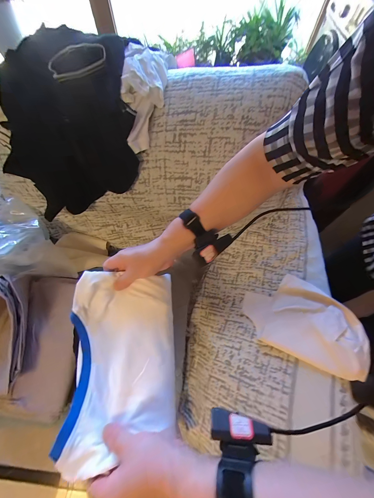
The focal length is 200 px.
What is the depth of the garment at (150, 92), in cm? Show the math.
Edges: (166, 52), (132, 150)
Real size ≈ 24.7 cm
Apparent size = √((166 − 132)² + (150 − 52)²) = 104 px
Depth = focal length × real size / apparent size = 200 × 24.7 / 104 = 47.5 cm
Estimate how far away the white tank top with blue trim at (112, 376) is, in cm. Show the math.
Edges: (102, 271), (93, 478)
Real size ≈ 32.5 cm
Apparent size = √((102 − 93)² + (478 − 271)²) = 207 px
Depth = focal length × real size / apparent size = 200 × 32.5 / 207 = 31.4 cm
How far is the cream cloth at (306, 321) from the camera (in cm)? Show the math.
Edges: (243, 300), (370, 359)
Real size ≈ 35.7 cm
Apparent size = √((370 − 243)² + (359 − 300)²) = 140 px
Depth = focal length × real size / apparent size = 200 × 35.7 / 140 = 51.0 cm
